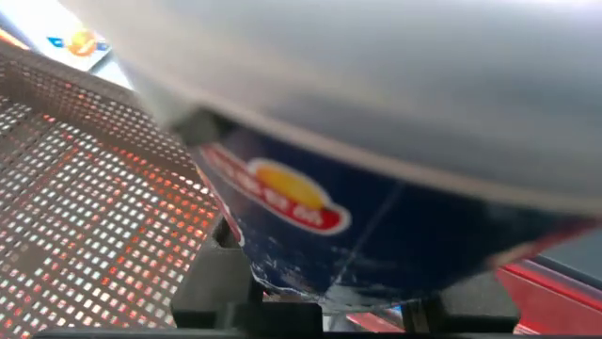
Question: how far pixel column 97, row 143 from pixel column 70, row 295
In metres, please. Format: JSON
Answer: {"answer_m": 0.170}

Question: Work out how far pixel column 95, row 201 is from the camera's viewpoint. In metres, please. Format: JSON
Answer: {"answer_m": 0.327}

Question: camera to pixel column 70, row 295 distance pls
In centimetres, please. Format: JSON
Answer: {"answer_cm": 28.3}

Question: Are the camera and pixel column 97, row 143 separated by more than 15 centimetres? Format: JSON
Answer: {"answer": true}

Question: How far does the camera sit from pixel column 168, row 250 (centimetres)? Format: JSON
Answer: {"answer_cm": 30.2}

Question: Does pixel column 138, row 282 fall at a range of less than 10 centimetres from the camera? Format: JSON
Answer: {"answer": false}

